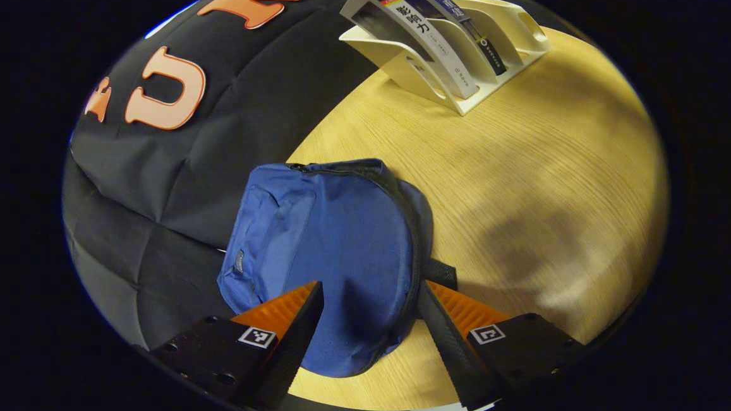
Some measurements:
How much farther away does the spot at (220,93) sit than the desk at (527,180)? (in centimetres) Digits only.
20.8

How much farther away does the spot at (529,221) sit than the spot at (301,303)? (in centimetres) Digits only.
5.9

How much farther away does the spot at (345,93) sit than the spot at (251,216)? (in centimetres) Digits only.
19.4

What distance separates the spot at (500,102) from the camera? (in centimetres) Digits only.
22.5

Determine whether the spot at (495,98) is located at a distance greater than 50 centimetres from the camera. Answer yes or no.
No.

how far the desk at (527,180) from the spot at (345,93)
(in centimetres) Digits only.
59.7

